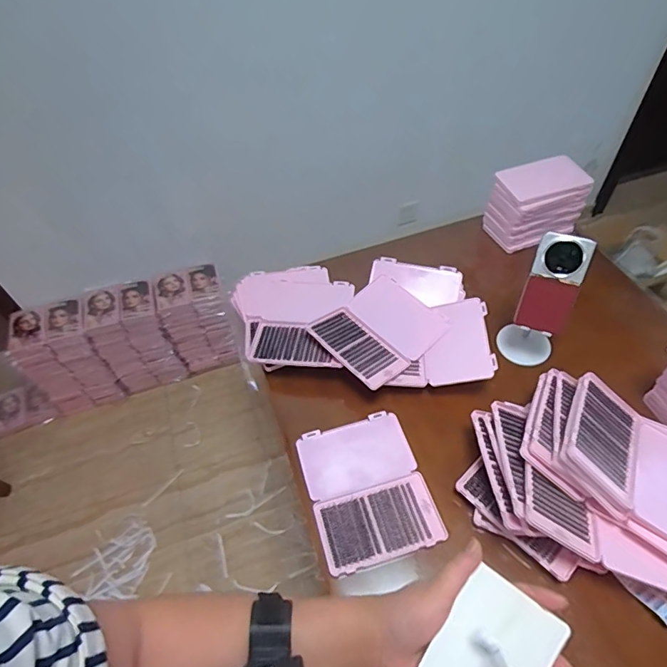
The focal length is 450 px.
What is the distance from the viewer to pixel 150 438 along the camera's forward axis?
5.698 feet

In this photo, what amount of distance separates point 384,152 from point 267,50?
69.7 cm

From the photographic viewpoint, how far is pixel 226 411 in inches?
71.48

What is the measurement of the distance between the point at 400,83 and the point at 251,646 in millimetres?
1702

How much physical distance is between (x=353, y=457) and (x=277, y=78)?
3.594 feet

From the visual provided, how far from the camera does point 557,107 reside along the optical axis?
6.076 feet

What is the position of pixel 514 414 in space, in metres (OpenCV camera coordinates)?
(0.282, 0.126, 0.718)

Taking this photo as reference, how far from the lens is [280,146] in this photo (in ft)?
4.91

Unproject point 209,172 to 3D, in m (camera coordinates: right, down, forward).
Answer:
(-0.387, -0.503, 1.379)

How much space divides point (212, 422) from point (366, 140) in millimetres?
1237

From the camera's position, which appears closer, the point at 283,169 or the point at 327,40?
the point at 327,40

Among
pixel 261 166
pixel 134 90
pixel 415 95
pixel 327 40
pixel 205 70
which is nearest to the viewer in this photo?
pixel 134 90

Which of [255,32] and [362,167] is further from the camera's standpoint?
[362,167]

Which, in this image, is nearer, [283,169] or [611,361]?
[611,361]

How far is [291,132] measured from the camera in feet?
4.88

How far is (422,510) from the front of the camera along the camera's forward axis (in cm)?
70.7

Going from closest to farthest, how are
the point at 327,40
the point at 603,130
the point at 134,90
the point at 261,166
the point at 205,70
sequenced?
the point at 134,90
the point at 205,70
the point at 327,40
the point at 261,166
the point at 603,130

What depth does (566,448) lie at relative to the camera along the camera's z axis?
614 millimetres

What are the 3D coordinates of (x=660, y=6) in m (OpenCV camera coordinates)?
(1.183, -1.189, 1.643)

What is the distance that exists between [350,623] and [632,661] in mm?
426

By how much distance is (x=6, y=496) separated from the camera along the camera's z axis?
5.479ft

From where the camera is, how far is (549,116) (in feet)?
6.14

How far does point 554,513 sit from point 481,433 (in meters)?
0.14
